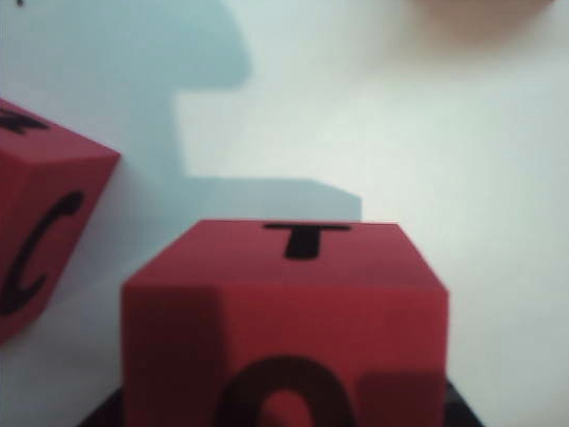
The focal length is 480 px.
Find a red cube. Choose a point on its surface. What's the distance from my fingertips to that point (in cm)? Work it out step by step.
Where the fingertips would meet: pixel (294, 367), depth: about 9.5 cm
Red cube: pixel (272, 324), depth: about 7.5 cm
Forward = object depth - fingertip depth = 7.5 - 9.5 = -2.0 cm
Right of the fingertips: about -0.1 cm
Down from the fingertips: about -1.5 cm
Distance = sqrt(forward^2 + right^2 + down^2) = sqrt((-2.0)^2 + (-0.1)^2 + (-1.5)^2) = 2.5 cm
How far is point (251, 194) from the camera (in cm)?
14.2
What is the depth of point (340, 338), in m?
0.075
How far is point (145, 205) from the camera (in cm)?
13.8
